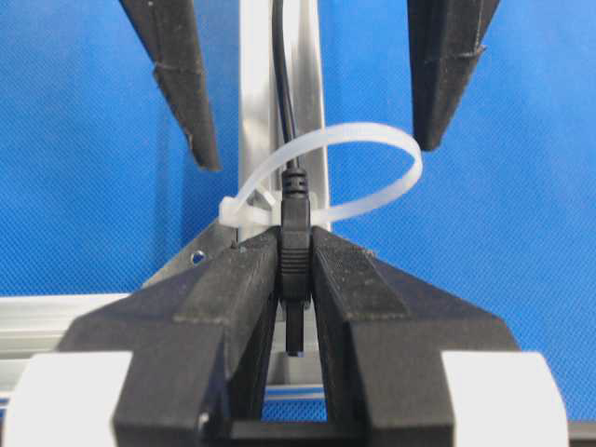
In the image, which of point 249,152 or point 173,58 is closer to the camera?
point 173,58

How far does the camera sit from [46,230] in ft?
0.686

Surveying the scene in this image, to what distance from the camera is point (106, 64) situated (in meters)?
0.241

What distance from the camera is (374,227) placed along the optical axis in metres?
0.211

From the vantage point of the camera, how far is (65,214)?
212mm

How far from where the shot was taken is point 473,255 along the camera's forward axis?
0.681 feet

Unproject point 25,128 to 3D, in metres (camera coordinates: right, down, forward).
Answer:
(-0.101, -0.035, 0.227)

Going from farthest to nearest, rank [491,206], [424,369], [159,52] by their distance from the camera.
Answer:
1. [491,206]
2. [159,52]
3. [424,369]

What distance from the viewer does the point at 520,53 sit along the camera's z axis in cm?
24.7

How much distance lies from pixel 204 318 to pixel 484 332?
3.4 cm

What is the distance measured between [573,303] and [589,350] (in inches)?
0.65

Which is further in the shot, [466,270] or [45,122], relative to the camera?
[45,122]

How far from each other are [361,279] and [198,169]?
0.134m

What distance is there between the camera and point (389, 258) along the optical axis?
206 mm

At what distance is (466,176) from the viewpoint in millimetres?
221

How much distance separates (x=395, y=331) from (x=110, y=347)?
34mm

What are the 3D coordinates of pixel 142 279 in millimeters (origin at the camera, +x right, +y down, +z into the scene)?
(-49, 21, 202)

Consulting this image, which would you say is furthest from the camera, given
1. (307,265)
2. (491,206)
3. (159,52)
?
(491,206)

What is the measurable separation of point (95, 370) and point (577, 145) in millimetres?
215

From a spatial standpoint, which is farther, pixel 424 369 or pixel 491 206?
pixel 491 206

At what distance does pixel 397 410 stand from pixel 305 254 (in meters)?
0.085

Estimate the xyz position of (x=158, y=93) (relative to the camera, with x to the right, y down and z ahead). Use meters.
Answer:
(-0.051, -0.050, 0.235)

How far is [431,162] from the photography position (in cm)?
22.3
